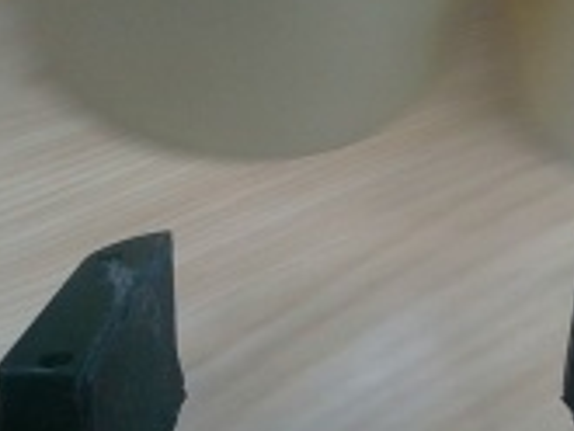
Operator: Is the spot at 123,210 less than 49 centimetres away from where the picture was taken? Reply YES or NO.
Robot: YES
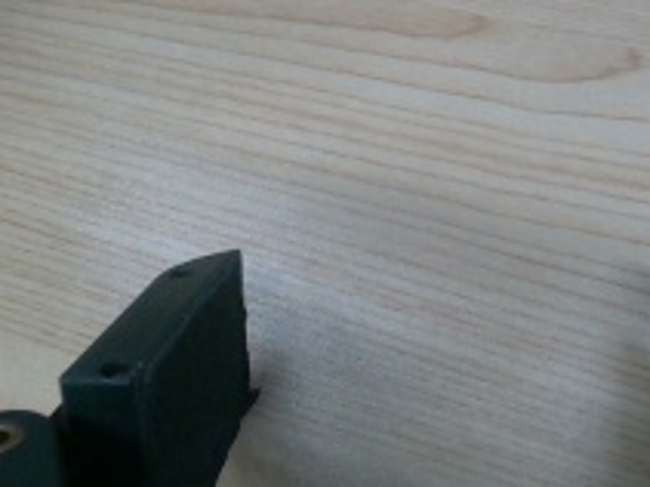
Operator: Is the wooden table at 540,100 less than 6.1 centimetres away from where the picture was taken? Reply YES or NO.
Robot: NO
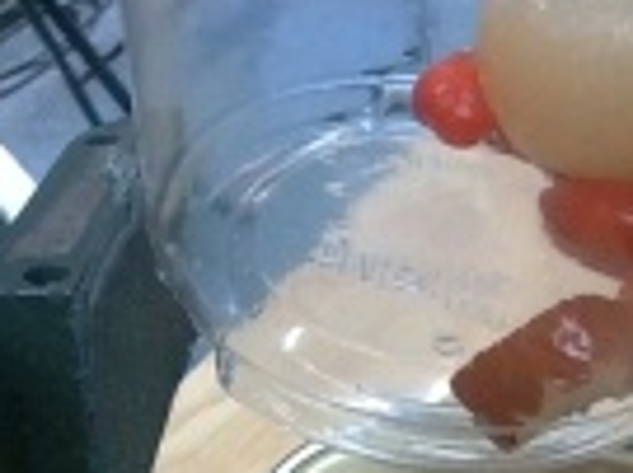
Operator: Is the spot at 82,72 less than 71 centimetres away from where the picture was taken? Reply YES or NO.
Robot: NO
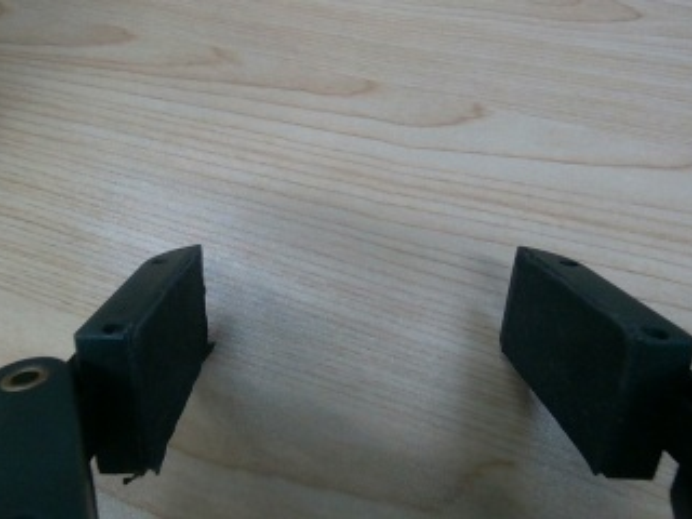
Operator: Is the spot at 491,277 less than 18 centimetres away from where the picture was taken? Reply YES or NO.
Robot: YES
